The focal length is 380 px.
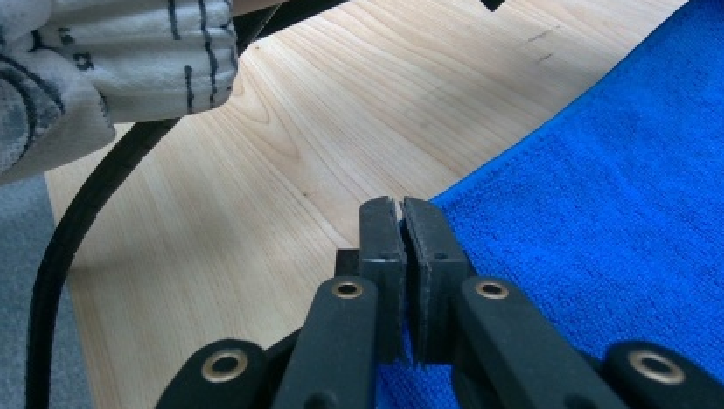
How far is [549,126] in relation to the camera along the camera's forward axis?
203mm

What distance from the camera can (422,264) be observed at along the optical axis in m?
0.077

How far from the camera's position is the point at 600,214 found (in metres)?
0.168

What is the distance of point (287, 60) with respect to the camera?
283mm

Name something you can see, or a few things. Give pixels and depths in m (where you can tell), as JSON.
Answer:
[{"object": "cloth", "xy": [605, 205], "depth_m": 0.170}, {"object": "black cable", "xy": [72, 238]}]

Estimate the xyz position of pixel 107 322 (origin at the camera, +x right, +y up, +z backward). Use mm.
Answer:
(-113, -52, -167)

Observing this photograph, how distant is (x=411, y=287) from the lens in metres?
0.084

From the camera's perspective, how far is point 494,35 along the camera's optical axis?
0.892 feet

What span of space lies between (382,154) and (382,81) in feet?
0.227

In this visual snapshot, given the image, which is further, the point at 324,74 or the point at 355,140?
the point at 324,74

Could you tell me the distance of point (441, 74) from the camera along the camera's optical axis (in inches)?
9.85

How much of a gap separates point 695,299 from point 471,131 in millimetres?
123

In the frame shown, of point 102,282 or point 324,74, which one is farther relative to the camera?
point 324,74

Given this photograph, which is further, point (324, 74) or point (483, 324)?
point (324, 74)

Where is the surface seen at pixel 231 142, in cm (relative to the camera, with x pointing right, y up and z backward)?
(-8.0, 3.8, -23.2)

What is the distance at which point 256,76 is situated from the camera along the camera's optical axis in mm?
275

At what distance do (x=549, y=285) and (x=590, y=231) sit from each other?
0.122ft

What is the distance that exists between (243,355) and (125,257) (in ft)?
0.539
